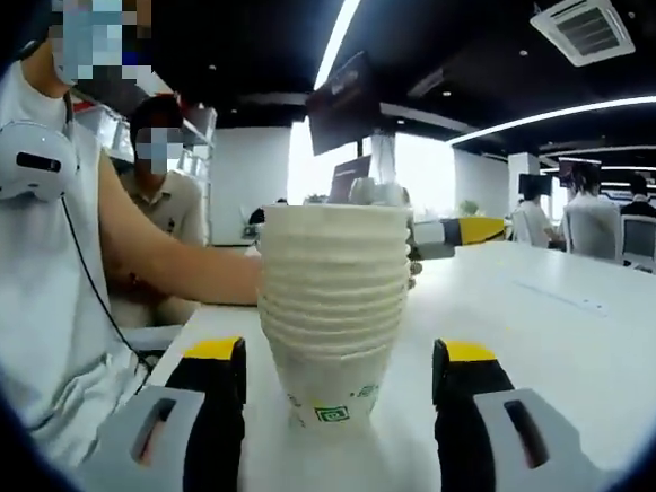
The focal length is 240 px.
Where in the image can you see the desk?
(594,309)

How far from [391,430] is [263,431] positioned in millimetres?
83

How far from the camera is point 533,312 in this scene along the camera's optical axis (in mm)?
249

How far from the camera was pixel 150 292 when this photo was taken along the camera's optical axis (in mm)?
595

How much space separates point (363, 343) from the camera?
87 millimetres

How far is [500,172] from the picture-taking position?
17.225 ft

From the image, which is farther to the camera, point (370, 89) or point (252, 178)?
point (252, 178)

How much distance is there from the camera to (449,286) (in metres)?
0.41

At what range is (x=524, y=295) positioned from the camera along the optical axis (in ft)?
1.02

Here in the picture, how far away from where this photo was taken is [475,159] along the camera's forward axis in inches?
202.71

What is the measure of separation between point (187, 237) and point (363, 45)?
113.44 inches

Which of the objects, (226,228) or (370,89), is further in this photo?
(226,228)

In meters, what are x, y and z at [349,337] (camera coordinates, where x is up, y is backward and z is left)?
(-0.035, -0.085, -0.008)

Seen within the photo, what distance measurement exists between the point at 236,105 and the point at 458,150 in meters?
5.25

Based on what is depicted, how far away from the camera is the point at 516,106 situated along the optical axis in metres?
2.58

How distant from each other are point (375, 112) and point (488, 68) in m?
2.90

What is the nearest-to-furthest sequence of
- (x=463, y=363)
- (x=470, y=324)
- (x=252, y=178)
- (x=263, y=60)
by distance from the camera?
(x=463, y=363) < (x=470, y=324) < (x=263, y=60) < (x=252, y=178)

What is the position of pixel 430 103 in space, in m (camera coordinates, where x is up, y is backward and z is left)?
(2.518, -3.412, -1.815)
